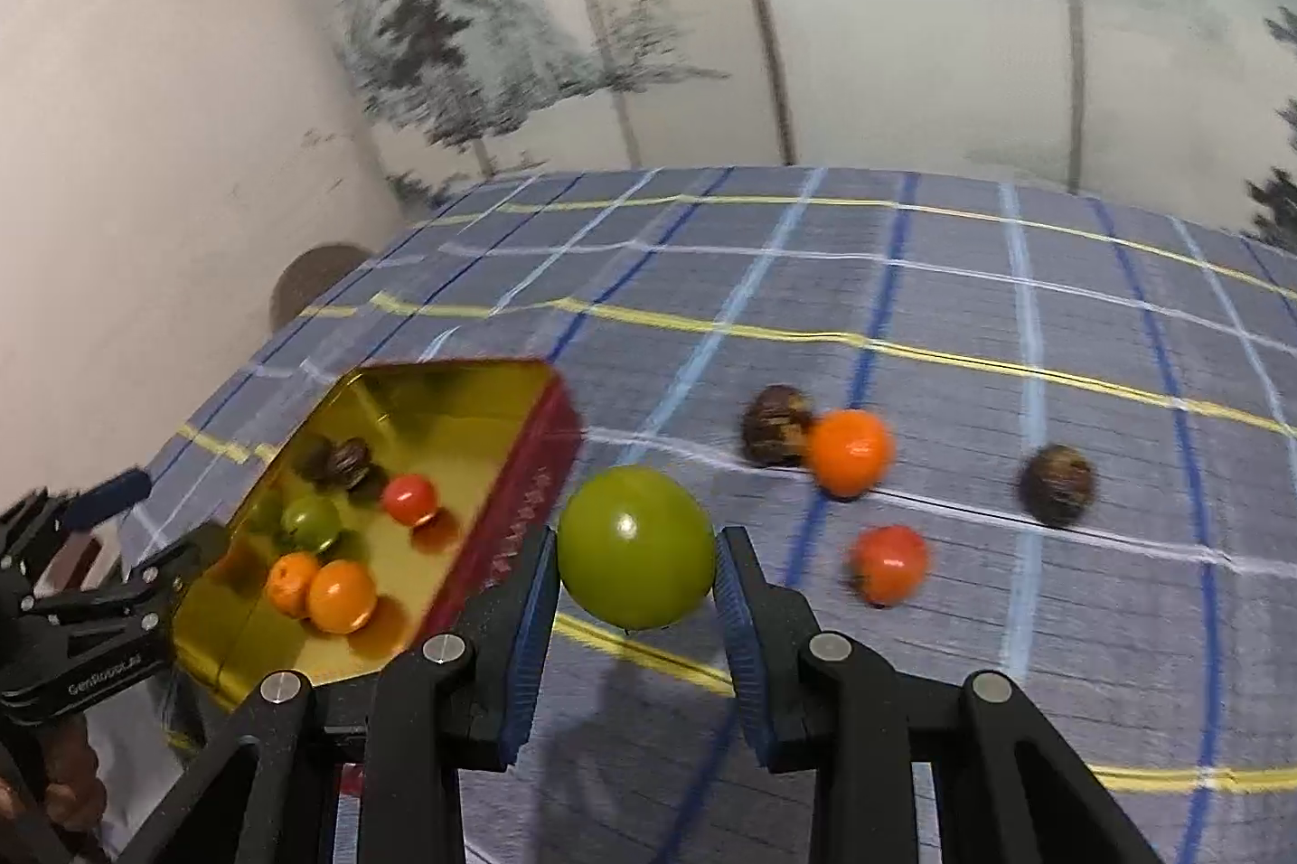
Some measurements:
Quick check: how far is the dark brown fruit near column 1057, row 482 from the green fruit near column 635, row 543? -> roughly 20 cm
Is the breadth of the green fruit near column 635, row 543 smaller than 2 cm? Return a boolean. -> false
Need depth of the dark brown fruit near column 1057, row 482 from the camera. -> 19 cm.
